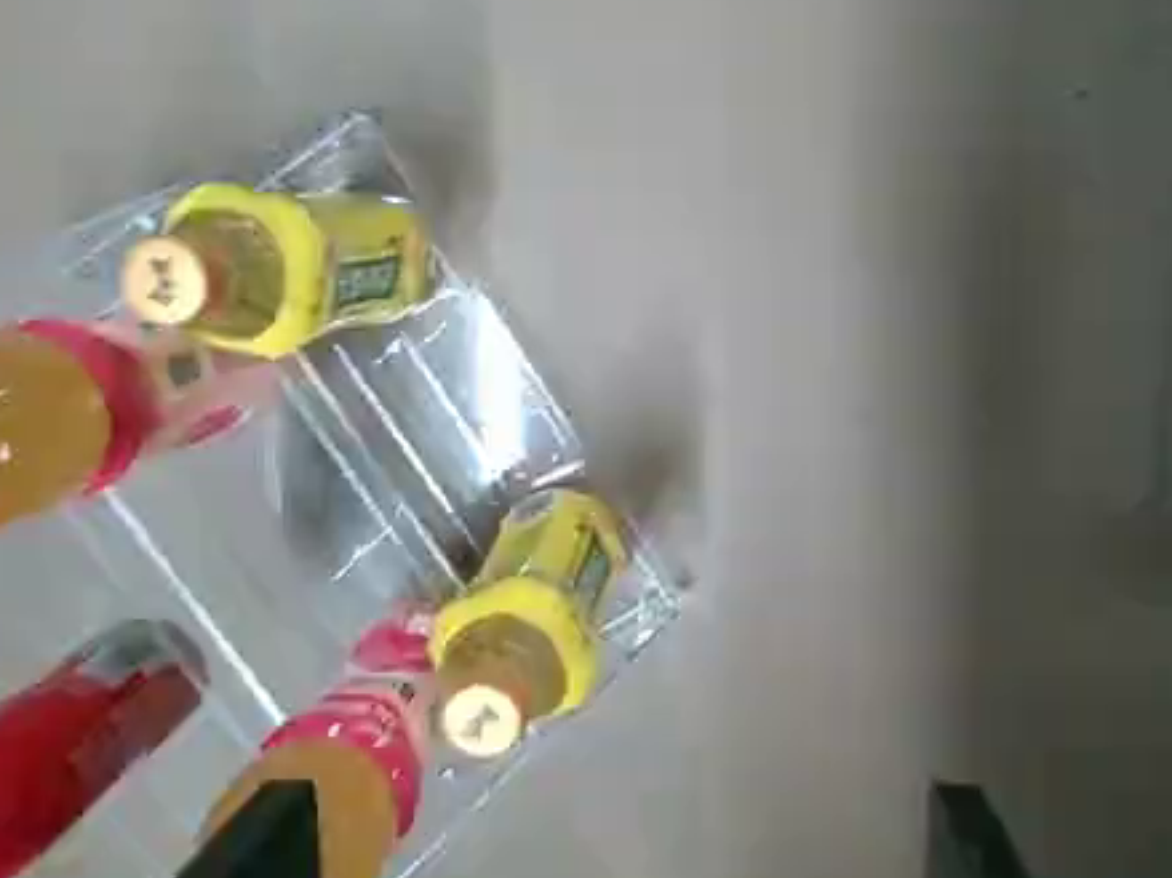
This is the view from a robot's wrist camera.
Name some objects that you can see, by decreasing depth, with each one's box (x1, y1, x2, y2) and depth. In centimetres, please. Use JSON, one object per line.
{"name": "yellow bottle", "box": [430, 488, 627, 758], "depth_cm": 40.2}
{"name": "yellow bottle", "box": [123, 184, 430, 358], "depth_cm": 36.1}

